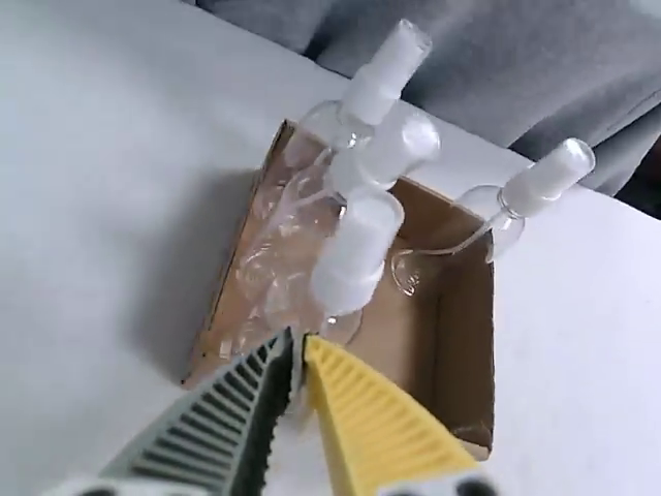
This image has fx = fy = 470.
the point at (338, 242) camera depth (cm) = 15
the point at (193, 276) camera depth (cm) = 27
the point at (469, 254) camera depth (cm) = 31
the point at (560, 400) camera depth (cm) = 35
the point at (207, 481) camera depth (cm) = 8
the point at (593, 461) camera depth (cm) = 33
